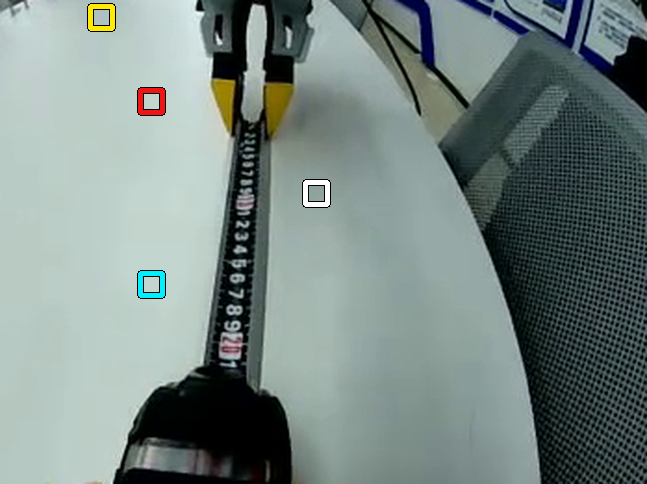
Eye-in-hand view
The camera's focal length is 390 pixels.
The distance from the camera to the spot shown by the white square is 280 mm.
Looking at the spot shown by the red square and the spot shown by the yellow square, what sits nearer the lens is the spot shown by the red square.
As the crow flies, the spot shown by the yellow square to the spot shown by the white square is 705 mm.
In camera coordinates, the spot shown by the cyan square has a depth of 205 mm.
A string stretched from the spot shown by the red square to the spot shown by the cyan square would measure 239 mm.
